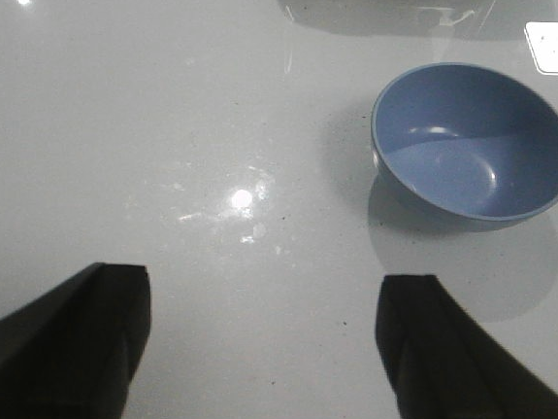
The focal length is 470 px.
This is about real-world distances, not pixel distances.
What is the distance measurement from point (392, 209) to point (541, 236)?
0.358 feet

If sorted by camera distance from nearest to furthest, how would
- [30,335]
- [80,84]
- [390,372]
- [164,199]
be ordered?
[30,335]
[390,372]
[164,199]
[80,84]

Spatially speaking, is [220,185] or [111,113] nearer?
[220,185]

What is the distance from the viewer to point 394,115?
1.232ft

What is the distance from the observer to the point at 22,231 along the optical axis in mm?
345

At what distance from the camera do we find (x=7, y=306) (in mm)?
317

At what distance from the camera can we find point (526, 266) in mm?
345

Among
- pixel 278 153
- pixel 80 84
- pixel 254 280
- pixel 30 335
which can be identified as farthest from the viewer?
pixel 80 84

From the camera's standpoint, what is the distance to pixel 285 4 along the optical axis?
0.484 metres

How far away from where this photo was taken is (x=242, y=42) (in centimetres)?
45.3

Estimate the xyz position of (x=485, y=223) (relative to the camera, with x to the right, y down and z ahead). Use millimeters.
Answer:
(129, 8, 302)

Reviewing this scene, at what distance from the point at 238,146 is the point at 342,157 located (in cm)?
8.6

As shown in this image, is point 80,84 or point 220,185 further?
point 80,84

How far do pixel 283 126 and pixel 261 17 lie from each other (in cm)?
14.4

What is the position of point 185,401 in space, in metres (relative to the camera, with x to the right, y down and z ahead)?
(-0.056, 0.115, 0.292)

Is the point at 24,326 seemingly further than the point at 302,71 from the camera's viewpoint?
No

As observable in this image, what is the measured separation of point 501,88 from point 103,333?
14.31 inches

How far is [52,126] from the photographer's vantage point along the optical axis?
394 mm

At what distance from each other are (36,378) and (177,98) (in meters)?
0.363

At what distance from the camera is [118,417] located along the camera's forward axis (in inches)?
3.60

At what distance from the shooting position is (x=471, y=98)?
379 millimetres

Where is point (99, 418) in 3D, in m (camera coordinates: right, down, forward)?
(-0.029, 0.034, 0.078)

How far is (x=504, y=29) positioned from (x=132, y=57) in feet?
1.191
